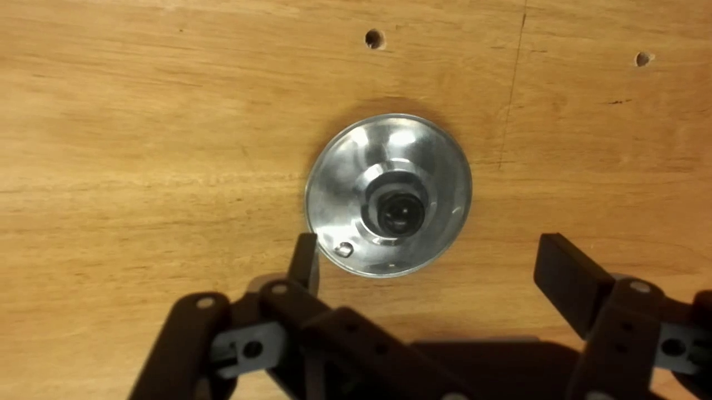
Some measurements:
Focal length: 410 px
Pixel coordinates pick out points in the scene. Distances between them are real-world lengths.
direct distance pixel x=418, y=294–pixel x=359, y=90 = 13.0 cm
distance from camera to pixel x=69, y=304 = 21.7 cm
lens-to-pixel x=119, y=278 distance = 21.7 cm
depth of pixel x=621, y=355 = 8.2 cm
